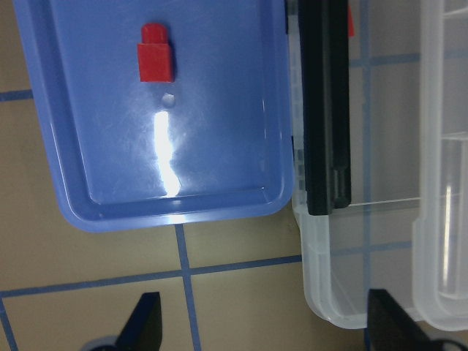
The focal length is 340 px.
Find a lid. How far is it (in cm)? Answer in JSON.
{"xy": [191, 149], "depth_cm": 39.6}
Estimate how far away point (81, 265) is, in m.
0.423
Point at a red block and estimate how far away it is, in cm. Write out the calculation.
Location: (155, 54)
Edge pixels: (152, 23), (156, 81)
Span in pixels = √((156 - 152)² + (81 - 23)²) = 58 px
True span ≈ 5.8 cm
Depth = focal length · true span / span in pixels = 340 · 5.8 / 58 = 34.0 cm
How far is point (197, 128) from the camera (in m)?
0.390
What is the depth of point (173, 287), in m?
0.441
